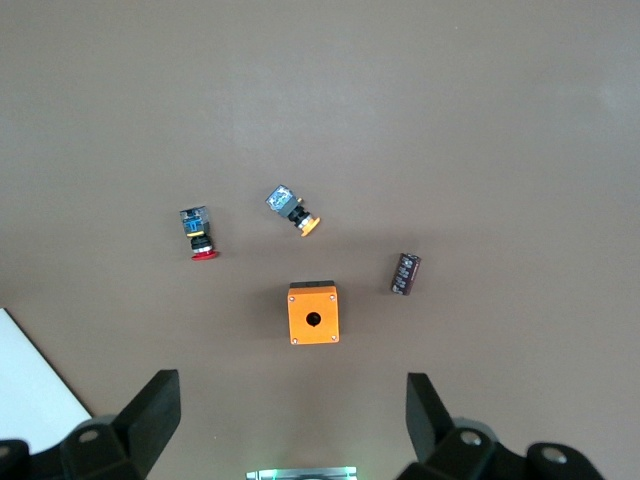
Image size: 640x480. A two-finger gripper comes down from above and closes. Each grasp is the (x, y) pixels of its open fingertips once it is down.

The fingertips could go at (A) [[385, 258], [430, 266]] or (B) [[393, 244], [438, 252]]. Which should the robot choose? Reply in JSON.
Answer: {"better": "A", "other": "misses"}

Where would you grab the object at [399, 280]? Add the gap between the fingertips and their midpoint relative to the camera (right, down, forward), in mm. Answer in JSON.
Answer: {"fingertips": [[390, 267], [417, 276]], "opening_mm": 47, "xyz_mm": [129, 48, 612]}

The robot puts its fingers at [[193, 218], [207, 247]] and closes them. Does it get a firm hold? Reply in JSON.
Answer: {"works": false, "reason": "too_narrow"}

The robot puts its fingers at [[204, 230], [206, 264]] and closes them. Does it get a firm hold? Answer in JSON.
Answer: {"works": false, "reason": "finger_hits_object"}

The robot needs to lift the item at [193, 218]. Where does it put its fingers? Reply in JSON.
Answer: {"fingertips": [[178, 227], [217, 214]]}

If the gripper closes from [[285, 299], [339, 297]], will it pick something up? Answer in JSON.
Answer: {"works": true}

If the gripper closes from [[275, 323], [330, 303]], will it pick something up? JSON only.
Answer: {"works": false, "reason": "finger_hits_object"}

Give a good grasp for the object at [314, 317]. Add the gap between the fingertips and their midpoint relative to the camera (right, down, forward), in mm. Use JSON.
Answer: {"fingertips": [[284, 313], [342, 309]], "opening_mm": 90, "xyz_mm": [-14, 107, 593]}

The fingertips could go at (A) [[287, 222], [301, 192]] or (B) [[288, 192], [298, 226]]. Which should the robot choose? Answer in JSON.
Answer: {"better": "A", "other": "too_narrow"}

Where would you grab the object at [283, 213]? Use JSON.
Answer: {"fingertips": [[281, 222], [305, 196]]}

